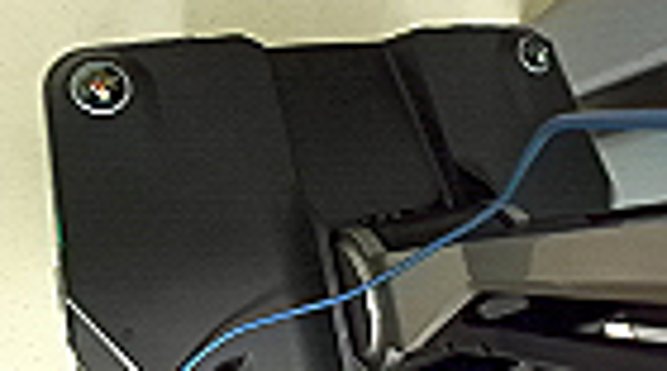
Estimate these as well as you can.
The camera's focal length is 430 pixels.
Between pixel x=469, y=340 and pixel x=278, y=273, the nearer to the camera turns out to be pixel x=469, y=340.
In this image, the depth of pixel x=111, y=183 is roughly thirty-nine centimetres.
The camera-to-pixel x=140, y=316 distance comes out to thirty-seven centimetres.
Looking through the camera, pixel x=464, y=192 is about fifty centimetres away.
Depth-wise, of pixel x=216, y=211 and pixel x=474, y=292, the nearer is pixel x=474, y=292.
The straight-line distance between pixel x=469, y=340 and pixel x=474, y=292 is four centimetres.
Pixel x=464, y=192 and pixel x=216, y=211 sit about twenty-eight centimetres from each other.
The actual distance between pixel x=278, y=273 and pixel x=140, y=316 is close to twelve centimetres.
